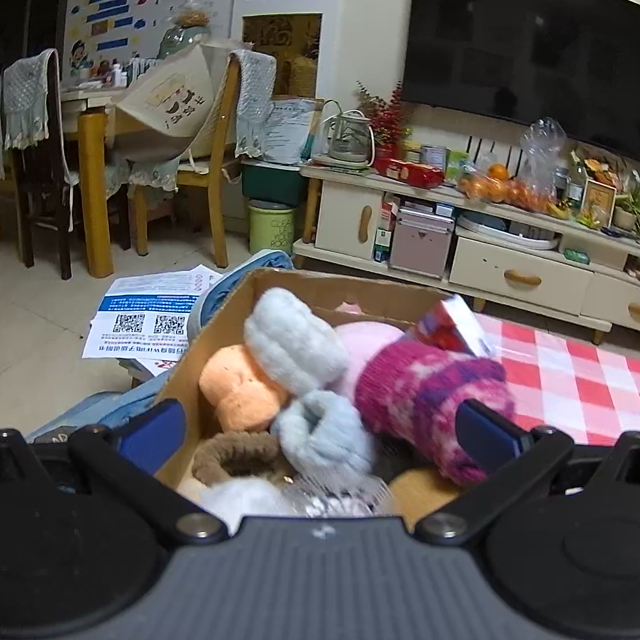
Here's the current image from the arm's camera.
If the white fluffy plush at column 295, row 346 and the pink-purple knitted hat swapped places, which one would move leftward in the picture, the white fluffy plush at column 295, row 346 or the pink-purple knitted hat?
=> the pink-purple knitted hat
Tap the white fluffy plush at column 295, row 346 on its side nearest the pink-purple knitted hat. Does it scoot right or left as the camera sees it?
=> left
